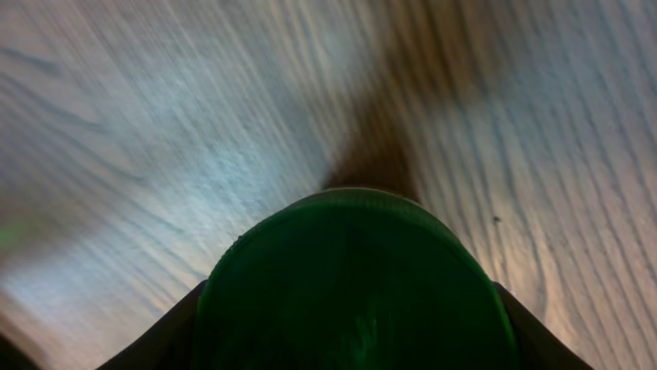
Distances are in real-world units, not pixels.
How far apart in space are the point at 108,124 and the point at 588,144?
0.683 ft

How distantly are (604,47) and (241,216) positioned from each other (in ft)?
0.531

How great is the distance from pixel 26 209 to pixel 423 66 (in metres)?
0.228

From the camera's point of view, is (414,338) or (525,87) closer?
(414,338)

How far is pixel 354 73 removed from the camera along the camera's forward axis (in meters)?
0.130

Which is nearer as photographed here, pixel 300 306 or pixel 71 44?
pixel 300 306

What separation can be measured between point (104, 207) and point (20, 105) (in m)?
0.061

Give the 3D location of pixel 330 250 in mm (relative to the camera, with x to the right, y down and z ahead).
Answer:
(0, 13, 69)

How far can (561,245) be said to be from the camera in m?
0.148

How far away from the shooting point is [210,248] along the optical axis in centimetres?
18.1

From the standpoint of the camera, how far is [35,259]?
209 mm

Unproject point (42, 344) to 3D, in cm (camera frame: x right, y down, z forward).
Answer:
(-21.7, 12.0, 25.0)

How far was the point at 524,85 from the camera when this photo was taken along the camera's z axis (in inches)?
4.82

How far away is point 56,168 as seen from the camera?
174mm

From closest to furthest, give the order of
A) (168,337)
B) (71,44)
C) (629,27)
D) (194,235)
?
1. (168,337)
2. (629,27)
3. (71,44)
4. (194,235)

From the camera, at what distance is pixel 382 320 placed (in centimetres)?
6.8

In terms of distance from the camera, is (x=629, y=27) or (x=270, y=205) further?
(x=270, y=205)

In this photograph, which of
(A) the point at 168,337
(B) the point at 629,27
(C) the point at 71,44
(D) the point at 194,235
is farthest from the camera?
(D) the point at 194,235

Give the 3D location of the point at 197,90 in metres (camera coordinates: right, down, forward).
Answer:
(-0.057, -0.041, 0.143)

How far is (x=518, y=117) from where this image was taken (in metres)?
0.127

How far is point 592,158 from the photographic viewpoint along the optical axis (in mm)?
130

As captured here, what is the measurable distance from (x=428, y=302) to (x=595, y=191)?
4.46 inches

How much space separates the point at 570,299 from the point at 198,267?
0.194 metres
